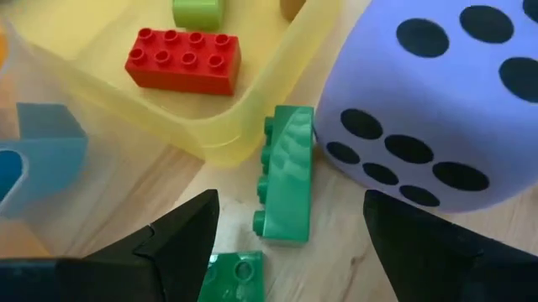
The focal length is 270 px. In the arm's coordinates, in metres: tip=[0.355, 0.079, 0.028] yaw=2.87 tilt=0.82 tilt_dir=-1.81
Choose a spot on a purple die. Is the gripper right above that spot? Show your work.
Purple die: at (437, 101)
Spot straight below the gripper: (295, 205)
Offset right in the picture: about 0.041 m
Offset up in the picture: about 0.017 m
Picture right, in the arm's axes = (cos(yaw), sin(yaw)) = (cos(2.87), sin(2.87)) = (-0.963, 0.268)
Picture up, in the arm's axes = (-sin(yaw), cos(yaw)) = (-0.268, -0.963)
Move = offset right * picture right + offset up * picture up = 0.041 * (-0.963, 0.268) + 0.017 * (-0.268, -0.963) = (-0.044, -0.005) m
Goal = tip + move = (0.355, 0.079) + (-0.044, -0.005) = (0.311, 0.074) m
Length of the move = sqrt((-0.044)^2 + (-0.005)^2) = 0.044 m
Lined up (within 0.02 m)? 0.044 >= 0.02, so no
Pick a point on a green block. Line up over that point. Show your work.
Green block: at (286, 180)
Spot straight below the gripper: (295, 205)
Offset right in the picture: about -0.003 m
Offset up in the picture: about 0.012 m
Picture right, in the arm's axes = (cos(yaw), sin(yaw)) = (cos(2.87), sin(2.87)) = (-0.963, 0.268)
Picture up, in the arm's axes = (-sin(yaw), cos(yaw)) = (-0.268, -0.963)
Move = offset right * picture right + offset up * picture up = -0.003 * (-0.963, 0.268) + 0.012 * (-0.268, -0.963) = (0.000, -0.012) m
Goal = tip + move = (0.355, 0.079) + (0.000, -0.012) = (0.355, 0.067) m
Length of the move = sqrt(0.000^2 + (-0.012)^2) = 0.012 m
Already lined up (within 0.02 m)? 0.012 < 0.02, so yes
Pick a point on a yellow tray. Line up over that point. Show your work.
Yellow tray: at (210, 134)
Spot straight below the gripper: (295, 205)
Offset right in the picture: about -0.032 m
Offset up in the picture: about 0.021 m
Picture right, in the arm's axes = (cos(yaw), sin(yaw)) = (cos(2.87), sin(2.87)) = (-0.963, 0.268)
Picture up, in the arm's axes = (-sin(yaw), cos(yaw)) = (-0.268, -0.963)
Move = offset right * picture right + offset up * picture up = -0.032 * (-0.963, 0.268) + 0.021 * (-0.268, -0.963) = (0.025, -0.029) m
Goal = tip + move = (0.355, 0.079) + (0.025, -0.029) = (0.380, 0.050) m
Length of the move = sqrt(0.025^2 + (-0.029)^2) = 0.038 m
Already lined up (within 0.02 m)? 0.038 >= 0.02, so no
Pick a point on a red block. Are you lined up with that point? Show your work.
Red block: at (183, 60)
Spot straight below the gripper: (295, 205)
Offset right in the picture: about -0.061 m
Offset up in the picture: about 0.089 m
Picture right, in the arm's axes = (cos(yaw), sin(yaw)) = (cos(2.87), sin(2.87)) = (-0.963, 0.268)
Picture up, in the arm's axes = (-sin(yaw), cos(yaw)) = (-0.268, -0.963)
Move = offset right * picture right + offset up * picture up = -0.061 * (-0.963, 0.268) + 0.089 * (-0.268, -0.963) = (0.035, -0.102) m
Goal = tip + move = (0.355, 0.079) + (0.035, -0.102) = (0.390, -0.023) m
Length of the move = sqrt(0.035^2 + (-0.102)^2) = 0.108 m
Lined up (within 0.02 m)? 0.108 >= 0.02, so no
